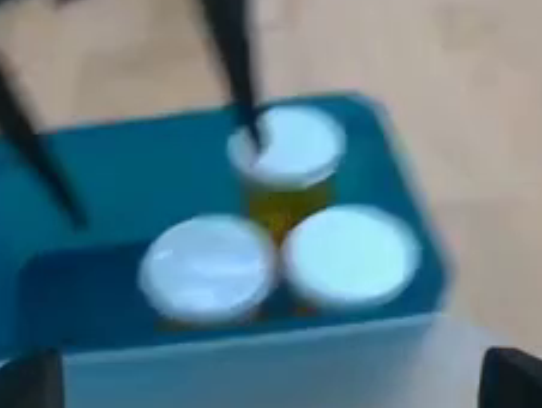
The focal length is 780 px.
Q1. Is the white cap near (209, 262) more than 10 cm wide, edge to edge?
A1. Nope.

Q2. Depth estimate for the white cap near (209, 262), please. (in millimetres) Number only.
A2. 277

